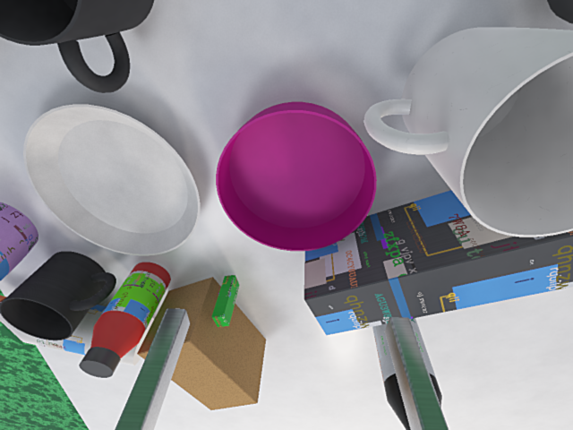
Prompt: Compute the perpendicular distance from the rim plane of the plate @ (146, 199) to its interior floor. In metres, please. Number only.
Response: 0.017

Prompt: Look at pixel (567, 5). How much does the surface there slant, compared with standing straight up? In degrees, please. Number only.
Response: 13

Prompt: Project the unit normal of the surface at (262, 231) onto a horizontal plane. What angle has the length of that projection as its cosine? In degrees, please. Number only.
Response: 5

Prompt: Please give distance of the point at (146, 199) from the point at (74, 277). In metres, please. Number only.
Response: 0.132

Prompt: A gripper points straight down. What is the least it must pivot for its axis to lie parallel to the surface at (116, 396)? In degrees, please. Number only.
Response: 90

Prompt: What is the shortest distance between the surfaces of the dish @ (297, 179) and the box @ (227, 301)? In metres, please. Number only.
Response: 0.091

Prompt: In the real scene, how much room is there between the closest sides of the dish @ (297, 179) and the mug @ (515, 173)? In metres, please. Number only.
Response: 0.013

